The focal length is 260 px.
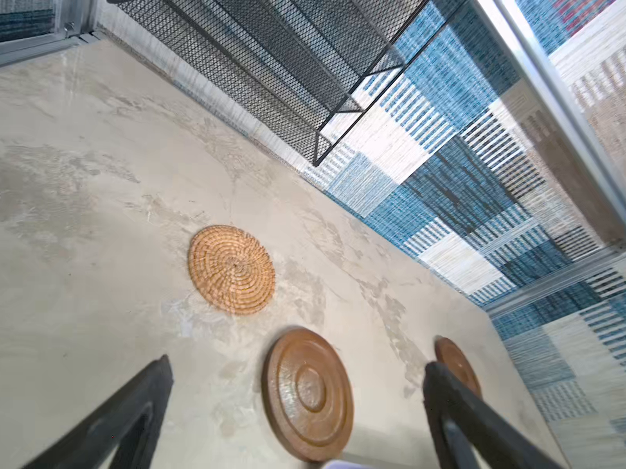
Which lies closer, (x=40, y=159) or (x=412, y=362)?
(x=40, y=159)

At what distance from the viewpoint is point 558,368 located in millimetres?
730

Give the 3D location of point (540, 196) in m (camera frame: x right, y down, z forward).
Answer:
(0.524, -0.083, 0.642)

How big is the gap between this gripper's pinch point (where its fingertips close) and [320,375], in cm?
21.6

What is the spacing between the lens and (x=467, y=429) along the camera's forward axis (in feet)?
0.248

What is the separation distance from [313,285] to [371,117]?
1.106 feet

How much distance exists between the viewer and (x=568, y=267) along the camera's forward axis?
785 millimetres

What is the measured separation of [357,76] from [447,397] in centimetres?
45.6

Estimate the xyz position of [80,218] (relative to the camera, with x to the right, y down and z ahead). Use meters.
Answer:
(-0.203, -0.013, 0.215)

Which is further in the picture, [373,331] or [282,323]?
[373,331]

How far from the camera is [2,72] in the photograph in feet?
0.778

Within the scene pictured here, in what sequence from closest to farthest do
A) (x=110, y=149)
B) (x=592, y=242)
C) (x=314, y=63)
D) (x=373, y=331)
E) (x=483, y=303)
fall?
(x=110, y=149)
(x=373, y=331)
(x=314, y=63)
(x=592, y=242)
(x=483, y=303)

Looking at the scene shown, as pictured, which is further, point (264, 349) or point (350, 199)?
point (350, 199)

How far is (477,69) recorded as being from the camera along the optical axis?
47.1 centimetres

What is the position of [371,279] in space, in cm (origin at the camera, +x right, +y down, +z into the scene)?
(10.3, 7.6, 49.1)

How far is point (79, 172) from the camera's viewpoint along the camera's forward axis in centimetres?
23.6

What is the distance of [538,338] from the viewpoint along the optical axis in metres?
0.786

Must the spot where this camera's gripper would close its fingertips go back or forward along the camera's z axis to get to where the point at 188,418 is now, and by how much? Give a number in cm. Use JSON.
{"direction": "forward", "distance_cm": 9.8}

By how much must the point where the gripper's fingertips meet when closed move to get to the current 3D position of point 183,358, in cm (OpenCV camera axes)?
(-10.0, 4.7, 11.7)

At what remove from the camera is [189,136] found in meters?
0.374

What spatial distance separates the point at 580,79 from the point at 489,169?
7.14 inches

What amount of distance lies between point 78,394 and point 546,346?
1007 millimetres

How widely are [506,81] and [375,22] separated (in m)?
0.261

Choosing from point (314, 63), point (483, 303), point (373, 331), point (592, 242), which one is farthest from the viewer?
point (483, 303)

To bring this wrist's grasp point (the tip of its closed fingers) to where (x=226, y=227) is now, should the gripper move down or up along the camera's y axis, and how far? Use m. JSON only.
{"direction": "up", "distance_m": 0.056}

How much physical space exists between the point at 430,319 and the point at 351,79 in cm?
45.8

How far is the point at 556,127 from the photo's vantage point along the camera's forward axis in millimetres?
494
